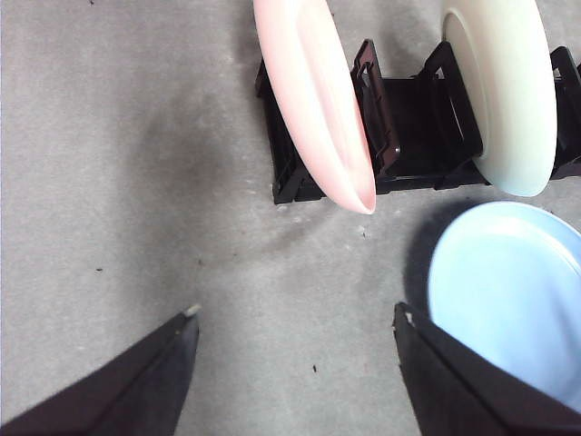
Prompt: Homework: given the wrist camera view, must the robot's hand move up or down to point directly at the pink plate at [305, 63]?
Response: up

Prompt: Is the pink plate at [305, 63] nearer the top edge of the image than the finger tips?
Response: yes

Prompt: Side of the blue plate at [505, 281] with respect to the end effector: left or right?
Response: right

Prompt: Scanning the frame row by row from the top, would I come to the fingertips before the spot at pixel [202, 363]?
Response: yes

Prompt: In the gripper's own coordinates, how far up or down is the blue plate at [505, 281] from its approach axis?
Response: down by 12.1 cm

